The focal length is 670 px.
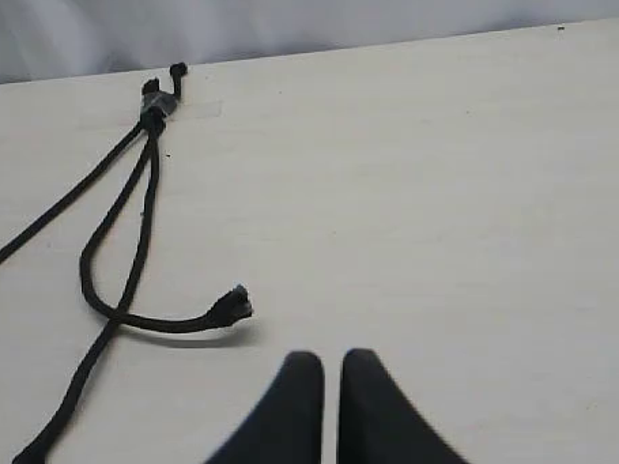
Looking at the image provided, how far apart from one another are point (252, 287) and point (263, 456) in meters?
0.339

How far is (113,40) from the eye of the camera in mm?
725

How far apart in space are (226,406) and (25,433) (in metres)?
0.106

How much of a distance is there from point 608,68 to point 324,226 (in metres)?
0.308

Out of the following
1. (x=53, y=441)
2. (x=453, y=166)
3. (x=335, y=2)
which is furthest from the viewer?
(x=335, y=2)

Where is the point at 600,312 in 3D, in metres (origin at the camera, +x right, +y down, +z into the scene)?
(0.155, 0.043, 0.358)

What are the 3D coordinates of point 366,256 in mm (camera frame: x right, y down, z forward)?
(36, 16, 424)

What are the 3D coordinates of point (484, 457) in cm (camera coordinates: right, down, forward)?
(7.8, 10.1, 30.0)

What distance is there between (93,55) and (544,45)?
46.8cm

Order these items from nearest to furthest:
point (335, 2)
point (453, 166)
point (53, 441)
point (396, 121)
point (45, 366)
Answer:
point (53, 441)
point (45, 366)
point (453, 166)
point (396, 121)
point (335, 2)

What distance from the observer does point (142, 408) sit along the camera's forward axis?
0.352 meters

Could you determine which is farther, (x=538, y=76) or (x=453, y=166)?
(x=538, y=76)

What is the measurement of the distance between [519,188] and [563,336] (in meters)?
0.139

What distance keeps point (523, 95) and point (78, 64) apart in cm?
47.4

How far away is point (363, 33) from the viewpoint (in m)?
0.700

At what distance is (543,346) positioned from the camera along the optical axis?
34.5 centimetres

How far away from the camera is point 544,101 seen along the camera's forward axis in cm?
55.2

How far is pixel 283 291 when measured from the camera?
409 mm

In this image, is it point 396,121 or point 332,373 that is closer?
point 332,373

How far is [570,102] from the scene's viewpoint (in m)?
0.543

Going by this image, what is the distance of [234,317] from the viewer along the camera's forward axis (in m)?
0.375

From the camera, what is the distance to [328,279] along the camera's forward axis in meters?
0.412
